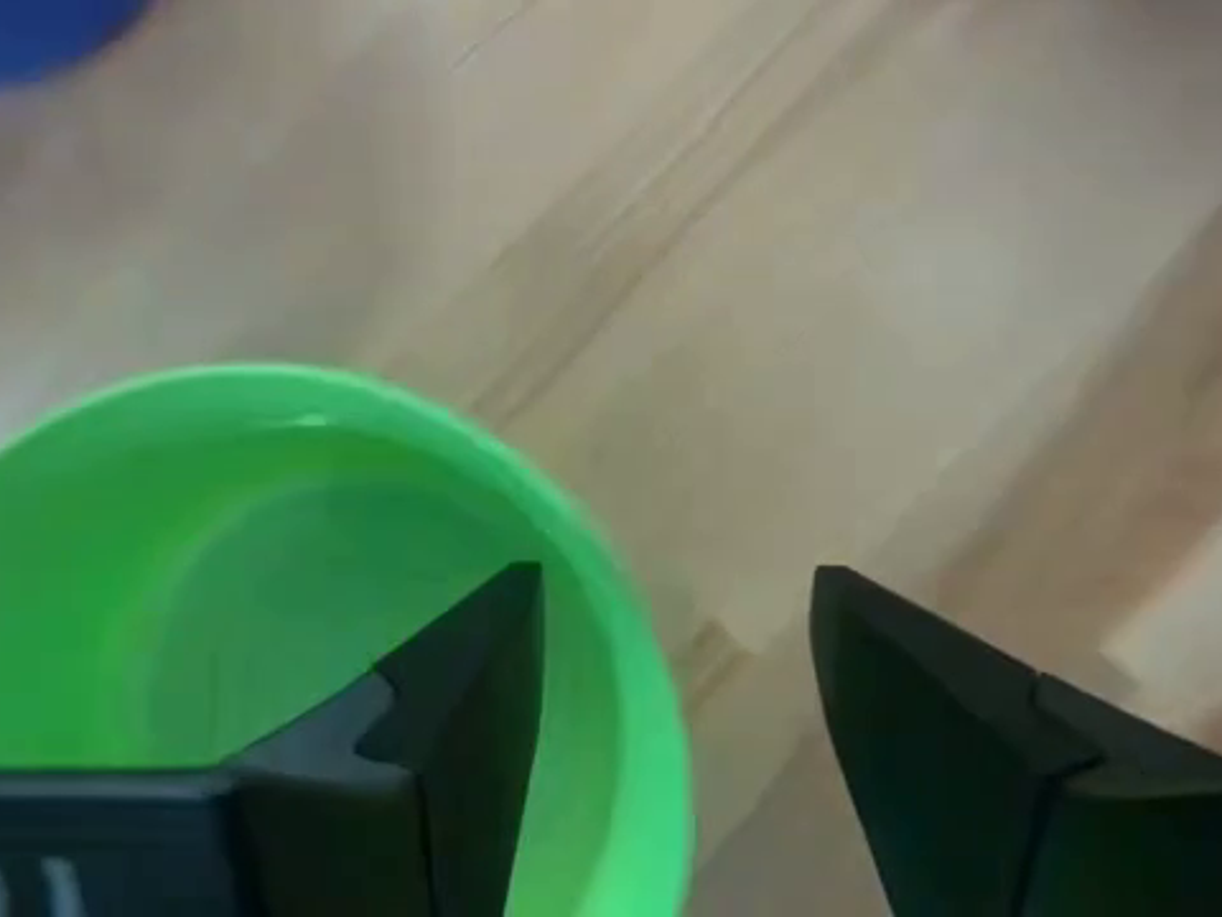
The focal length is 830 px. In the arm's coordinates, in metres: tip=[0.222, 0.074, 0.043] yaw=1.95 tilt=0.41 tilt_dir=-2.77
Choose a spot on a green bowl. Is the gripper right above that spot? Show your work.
Green bowl: at (235, 523)
Spot straight below the gripper: (671, 589)
Gap right in the image ≈ -0.079 m
Gap up in the image ≈ 0.012 m
Image right, in the arm's axes = (cos(yaw), sin(yaw)) = (cos(1.95), sin(1.95)) = (-0.370, 0.929)
Image up, in the arm's axes = (-sin(yaw), cos(yaw)) = (-0.929, -0.370)
Move = gap right · image right + gap up · image up = -0.079 · (-0.370, 0.929) + 0.012 · (-0.929, -0.370) = (0.018, -0.078) m
Goal = tip + move = (0.222, 0.074) + (0.018, -0.078) = (0.240, -0.004) m
Length of the move = √(0.018² + (-0.078)²) = 0.080 m
Lined up (within 0.02 m)? 0.080 ≥ 0.02, so no
